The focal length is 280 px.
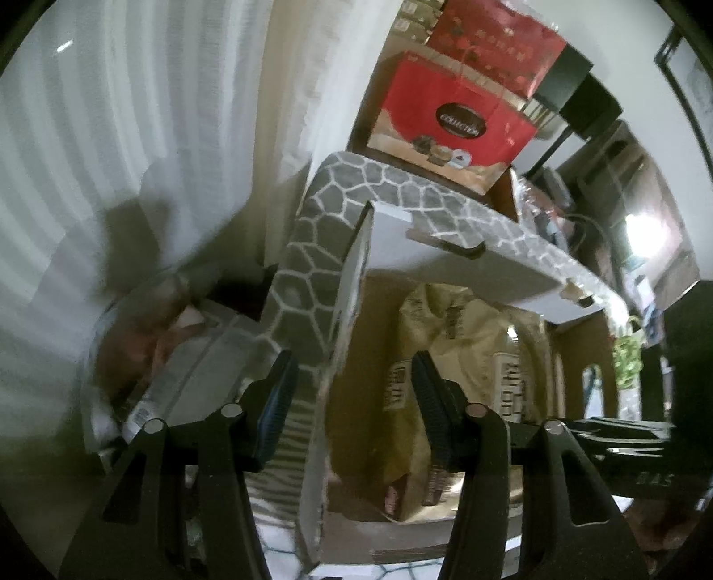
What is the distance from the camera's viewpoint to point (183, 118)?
7.11 inches

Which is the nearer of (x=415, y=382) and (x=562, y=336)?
(x=415, y=382)

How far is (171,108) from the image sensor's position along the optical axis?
0.543 ft

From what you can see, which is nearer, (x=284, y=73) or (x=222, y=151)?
(x=284, y=73)

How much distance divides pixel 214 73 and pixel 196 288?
1.148 ft

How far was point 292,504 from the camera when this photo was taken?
12.0cm

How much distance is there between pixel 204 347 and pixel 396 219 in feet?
1.321

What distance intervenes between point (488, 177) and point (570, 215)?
0.426 metres

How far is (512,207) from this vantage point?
57.7 cm

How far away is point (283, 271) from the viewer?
0.605 ft

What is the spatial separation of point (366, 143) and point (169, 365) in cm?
59.8

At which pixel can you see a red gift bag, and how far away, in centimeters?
(455, 120), 46.4 centimeters

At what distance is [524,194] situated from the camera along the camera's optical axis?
2.070 feet

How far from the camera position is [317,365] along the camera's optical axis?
16.3 cm

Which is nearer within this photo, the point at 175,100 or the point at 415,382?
the point at 415,382

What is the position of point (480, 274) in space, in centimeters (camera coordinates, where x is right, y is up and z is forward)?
(8.7, 1.1, 17.9)

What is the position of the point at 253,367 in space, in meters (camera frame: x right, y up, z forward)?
(-0.061, -0.046, 0.152)

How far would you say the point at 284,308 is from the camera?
0.173 metres
